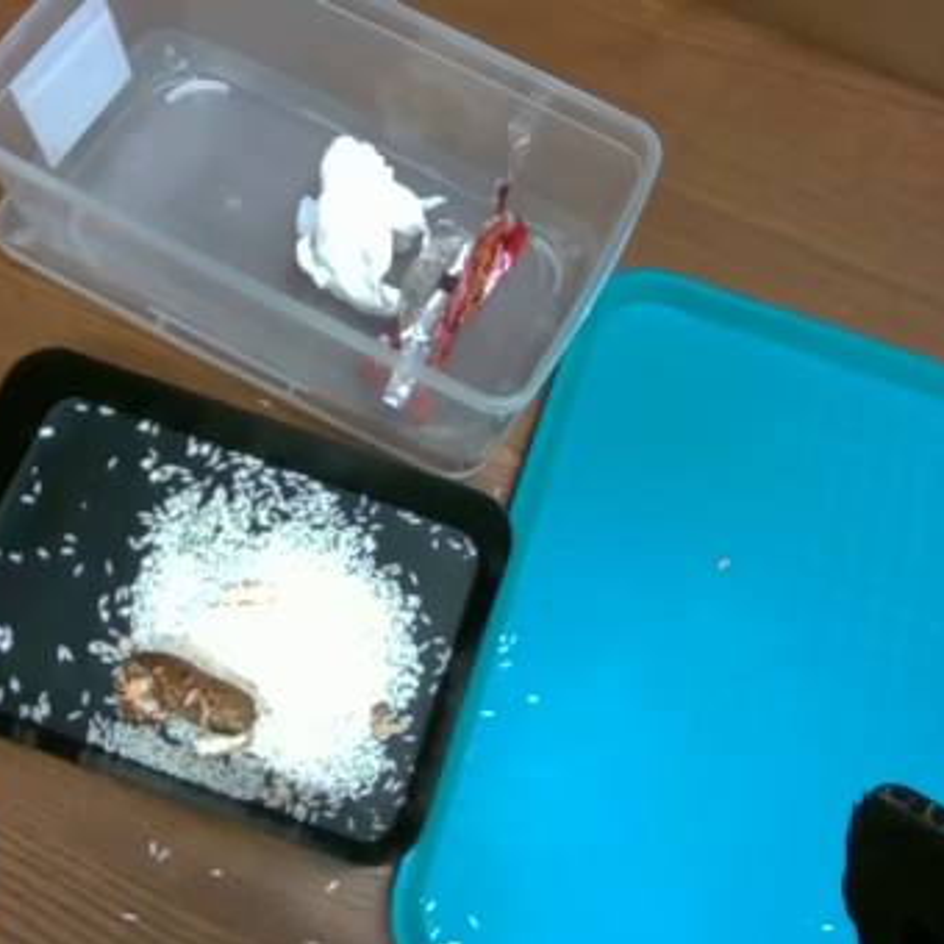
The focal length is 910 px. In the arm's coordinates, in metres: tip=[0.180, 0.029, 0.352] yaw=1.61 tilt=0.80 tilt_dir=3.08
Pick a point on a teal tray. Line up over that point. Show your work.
Teal tray: pixel (781, 628)
Going straight down, the gripper lands at: (337, 816)
Error right in the image ≈ 0.232 m
Error up in the image ≈ 0.097 m
Image right, in the arm's axes = (cos(yaw), sin(yaw)) = (cos(1.61), sin(1.61)) = (-0.039, 0.999)
Image up, in the arm's axes = (-sin(yaw), cos(yaw)) = (-0.999, -0.039)
Move = error right × image right + error up × image up = 0.232 × (-0.039, 0.999) + 0.097 × (-0.999, -0.039) = (-0.106, 0.228) m
Goal = tip + move = (0.180, 0.029) + (-0.106, 0.228) = (0.074, 0.257) m
Distance to move = √((-0.106)² + 0.228²) = 0.251 m
Lined up already (within 0.02 m)? 0.251 ≥ 0.02, so no
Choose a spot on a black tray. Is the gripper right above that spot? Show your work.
Black tray: pixel (76, 398)
Going straight down, the gripper lands at: (337, 816)
Error right in the image ≈ -0.148 m
Error up in the image ≈ 0.209 m
Image right, in the arm's axes = (cos(yaw), sin(yaw)) = (cos(1.61), sin(1.61)) = (-0.039, 0.999)
Image up, in the arm's axes = (-sin(yaw), cos(yaw)) = (-0.999, -0.039)
Move = error right × image right + error up × image up = -0.148 × (-0.039, 0.999) + 0.209 × (-0.999, -0.039) = (-0.203, -0.156) m
Goal = tip + move = (0.180, 0.029) + (-0.203, -0.156) = (-0.023, -0.127) m
Distance to move = √((-0.203)² + (-0.156)²) = 0.256 m
Lined up (within 0.02 m)? 0.256 ≥ 0.02, so no
